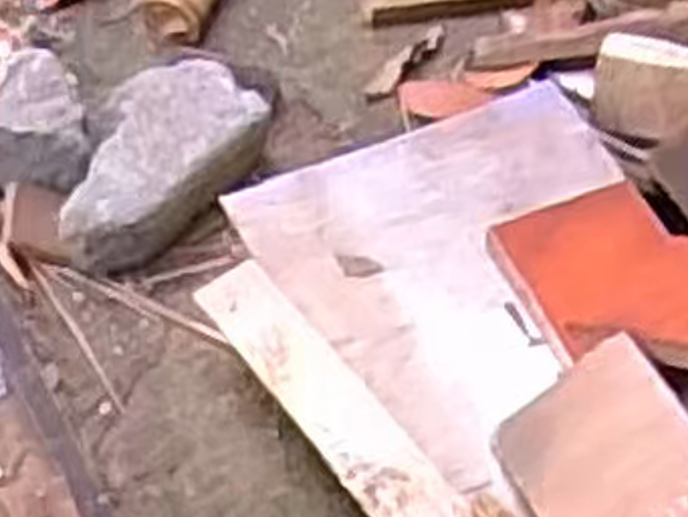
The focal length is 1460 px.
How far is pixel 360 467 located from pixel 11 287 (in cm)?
29.9

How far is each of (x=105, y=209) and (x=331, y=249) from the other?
0.163 m

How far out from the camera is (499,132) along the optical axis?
1102 millimetres

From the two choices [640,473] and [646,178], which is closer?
[640,473]

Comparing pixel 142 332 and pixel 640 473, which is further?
pixel 142 332

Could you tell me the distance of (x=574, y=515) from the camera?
0.906 m

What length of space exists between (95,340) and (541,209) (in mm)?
334

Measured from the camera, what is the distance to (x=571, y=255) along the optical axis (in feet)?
3.380

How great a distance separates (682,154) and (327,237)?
0.264 meters

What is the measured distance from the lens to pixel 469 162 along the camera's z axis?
1.088 metres

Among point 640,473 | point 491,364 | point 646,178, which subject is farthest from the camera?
point 646,178

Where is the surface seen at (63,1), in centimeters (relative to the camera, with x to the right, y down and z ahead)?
(-23.3, -21.4, 121.5)

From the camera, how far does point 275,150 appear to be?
114.6cm

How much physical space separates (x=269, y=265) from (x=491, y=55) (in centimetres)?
30.6

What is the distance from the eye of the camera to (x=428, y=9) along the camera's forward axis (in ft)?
4.091

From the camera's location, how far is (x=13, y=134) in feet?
3.490

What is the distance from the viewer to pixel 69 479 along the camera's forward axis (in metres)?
0.962

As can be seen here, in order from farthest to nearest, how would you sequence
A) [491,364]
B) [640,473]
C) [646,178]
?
[646,178]
[491,364]
[640,473]

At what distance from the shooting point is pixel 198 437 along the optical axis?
102.7 centimetres

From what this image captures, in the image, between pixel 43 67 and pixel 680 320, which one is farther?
pixel 43 67

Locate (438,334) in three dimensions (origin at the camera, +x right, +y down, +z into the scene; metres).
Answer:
(0.065, 0.053, 1.022)

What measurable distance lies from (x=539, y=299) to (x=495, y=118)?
17.0cm

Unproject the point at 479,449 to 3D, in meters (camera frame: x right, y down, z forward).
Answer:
(0.088, 0.125, 0.962)
